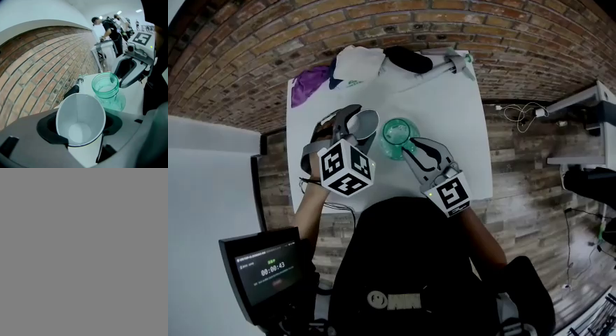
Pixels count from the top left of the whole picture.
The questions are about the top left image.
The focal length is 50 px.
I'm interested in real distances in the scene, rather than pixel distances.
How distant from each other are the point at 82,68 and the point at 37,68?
0.600 m

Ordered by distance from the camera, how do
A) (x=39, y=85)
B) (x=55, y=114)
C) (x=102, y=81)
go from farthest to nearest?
(x=39, y=85)
(x=102, y=81)
(x=55, y=114)

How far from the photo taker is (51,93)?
1.117 ft

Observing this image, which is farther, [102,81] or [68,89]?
[68,89]

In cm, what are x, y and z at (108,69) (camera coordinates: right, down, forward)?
(81.8, -46.5, 153.2)

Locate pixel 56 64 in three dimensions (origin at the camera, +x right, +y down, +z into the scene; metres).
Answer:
(-0.244, -0.176, 0.398)

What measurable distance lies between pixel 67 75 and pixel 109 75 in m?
0.449

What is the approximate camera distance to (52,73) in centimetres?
36.1

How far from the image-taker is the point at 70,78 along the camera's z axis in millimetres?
534

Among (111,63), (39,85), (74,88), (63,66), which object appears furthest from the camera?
(111,63)

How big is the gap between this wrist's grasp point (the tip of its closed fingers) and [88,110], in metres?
0.015

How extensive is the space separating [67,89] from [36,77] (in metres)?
0.297

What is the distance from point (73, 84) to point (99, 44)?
1504 millimetres

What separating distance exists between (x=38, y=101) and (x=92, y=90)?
41.0 centimetres

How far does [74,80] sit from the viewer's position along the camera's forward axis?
58.0 cm

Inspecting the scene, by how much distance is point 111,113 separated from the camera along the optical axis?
69 mm

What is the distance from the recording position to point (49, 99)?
1.051 feet

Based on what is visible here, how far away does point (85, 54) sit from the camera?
926 mm

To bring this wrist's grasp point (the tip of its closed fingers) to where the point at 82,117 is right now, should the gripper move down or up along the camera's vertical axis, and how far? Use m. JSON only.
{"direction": "down", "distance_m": 0.025}

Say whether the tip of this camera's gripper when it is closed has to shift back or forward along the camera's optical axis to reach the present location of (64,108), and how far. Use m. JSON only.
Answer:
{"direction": "back", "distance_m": 0.029}

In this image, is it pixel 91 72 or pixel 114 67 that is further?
pixel 91 72

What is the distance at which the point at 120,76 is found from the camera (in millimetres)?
161

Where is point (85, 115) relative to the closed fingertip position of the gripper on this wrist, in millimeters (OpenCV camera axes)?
(5, 19, -8)

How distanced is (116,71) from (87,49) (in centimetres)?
128.0

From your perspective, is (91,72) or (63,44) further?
(91,72)

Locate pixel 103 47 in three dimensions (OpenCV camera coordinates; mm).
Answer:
(498, -925, 1054)

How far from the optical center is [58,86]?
39.6cm
